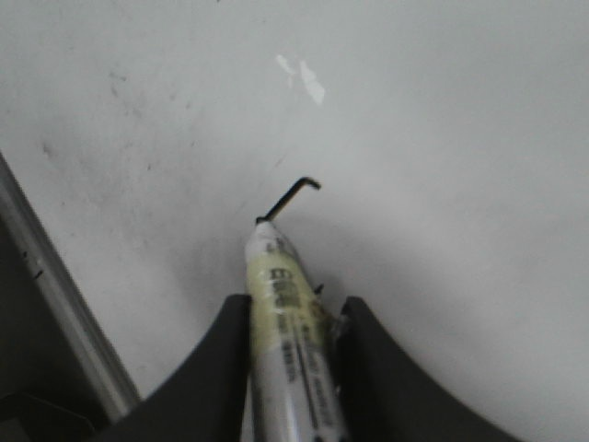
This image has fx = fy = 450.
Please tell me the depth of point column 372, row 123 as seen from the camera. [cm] Roughly 14.8 centimetres
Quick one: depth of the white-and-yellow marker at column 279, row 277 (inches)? Roughly 4.1 inches
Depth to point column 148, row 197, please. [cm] Roughly 19.7 centimetres
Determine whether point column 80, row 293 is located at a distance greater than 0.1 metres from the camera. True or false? True
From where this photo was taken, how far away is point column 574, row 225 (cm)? Roughly 12.1 centimetres
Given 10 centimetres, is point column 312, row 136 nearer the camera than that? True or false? False
